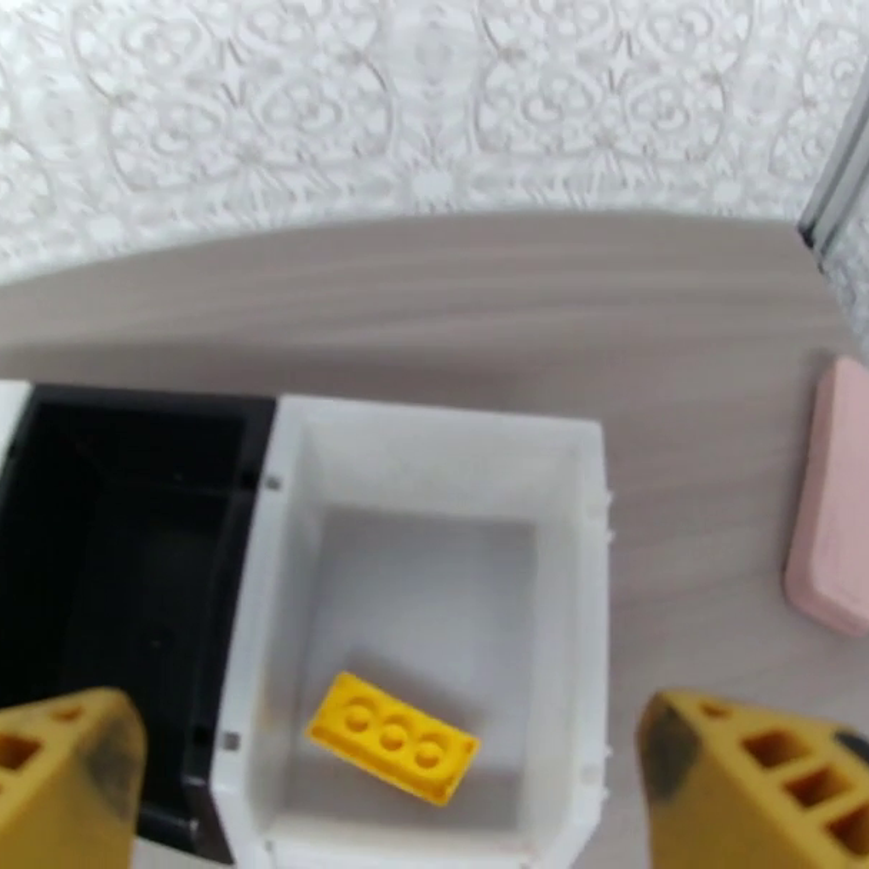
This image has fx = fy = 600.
Input: Were the photo printed and hung upside down on a wall, which of the yellow lego at pixel [375, 731] or the pink block at pixel [843, 559] would be seen nearer the ceiling?
[a] the yellow lego [b] the pink block
Output: [a] the yellow lego
Input: Rejecting the object shown lower in the frame, which of the pink block at pixel [843, 559] or the yellow lego at pixel [375, 731] would be chosen?
[a] the pink block [b] the yellow lego
Output: [a] the pink block
Input: If a card slides sideways across the lens and the pink block at pixel [843, 559] is still visible after the yellow lego at pixel [375, 731] is hidden, which side did the card come from, right or left?
[a] right [b] left
Output: [b] left
Input: If my eyes are on the pink block at pixel [843, 559] and I'm where the camera is, should I glance left or right to spot the yellow lego at pixel [375, 731]?
[a] right [b] left
Output: [b] left
